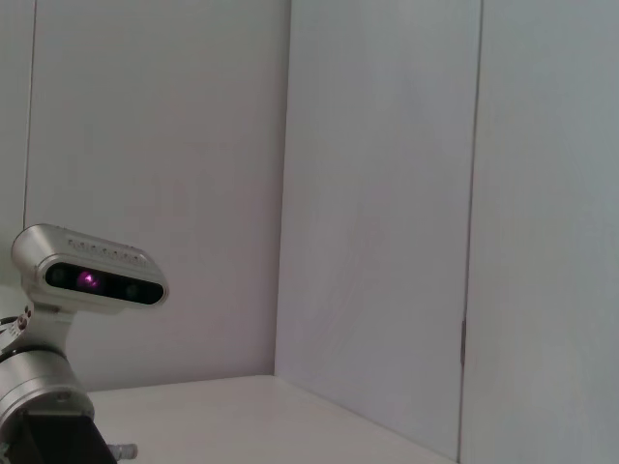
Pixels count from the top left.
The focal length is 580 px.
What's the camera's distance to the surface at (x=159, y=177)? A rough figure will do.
81 centimetres

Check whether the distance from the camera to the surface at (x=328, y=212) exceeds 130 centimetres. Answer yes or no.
No

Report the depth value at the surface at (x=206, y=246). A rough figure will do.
85 centimetres

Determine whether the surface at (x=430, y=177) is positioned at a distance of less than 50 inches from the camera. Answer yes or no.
Yes

